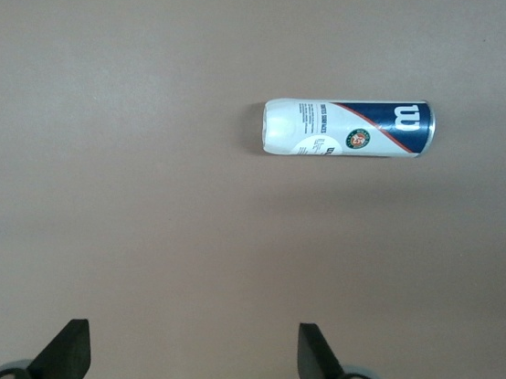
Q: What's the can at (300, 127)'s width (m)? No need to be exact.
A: Roughly 0.07 m.
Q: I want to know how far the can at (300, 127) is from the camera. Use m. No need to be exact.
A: Roughly 0.45 m.
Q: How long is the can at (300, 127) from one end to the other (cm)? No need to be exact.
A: Roughly 22 cm.
